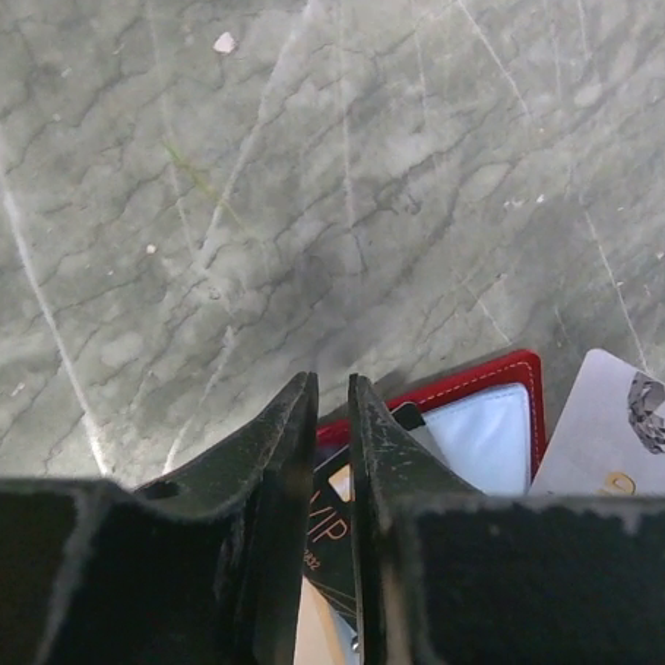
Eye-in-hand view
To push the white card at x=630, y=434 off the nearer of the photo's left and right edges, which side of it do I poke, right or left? Left.
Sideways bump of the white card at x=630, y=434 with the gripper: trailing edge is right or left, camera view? Left.
